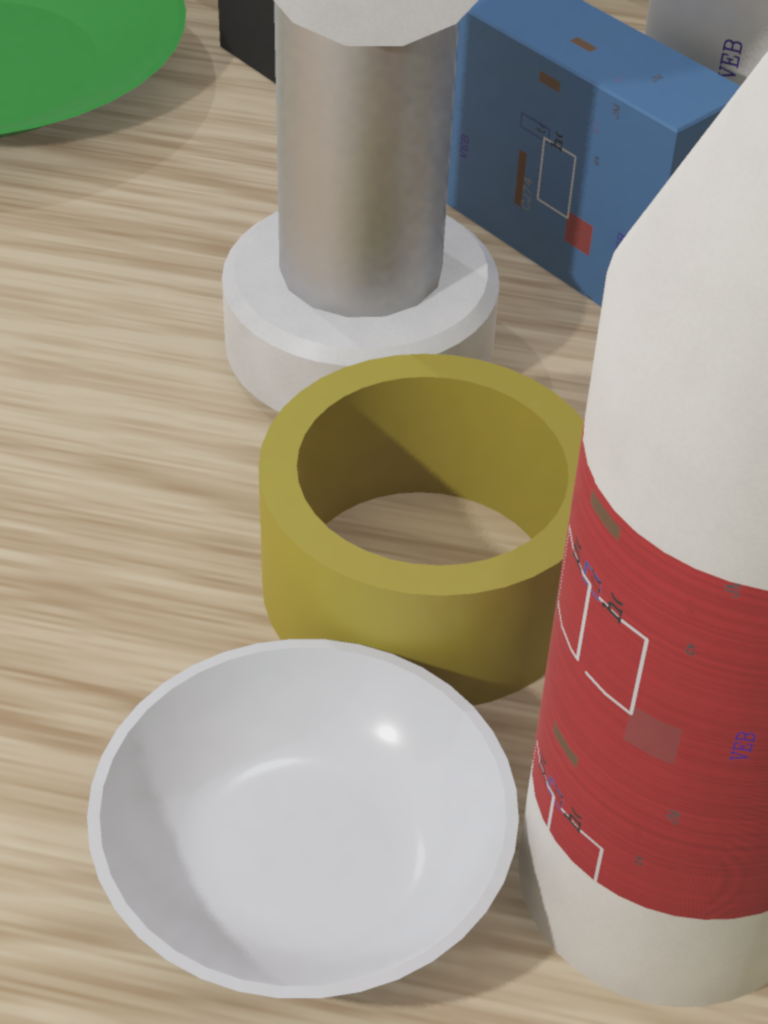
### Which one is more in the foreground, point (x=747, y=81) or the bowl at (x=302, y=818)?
Point (x=747, y=81)

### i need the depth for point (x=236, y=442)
54.8 centimetres

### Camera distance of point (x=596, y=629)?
34.2 centimetres

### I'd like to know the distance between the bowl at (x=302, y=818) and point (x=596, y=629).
13.2 centimetres

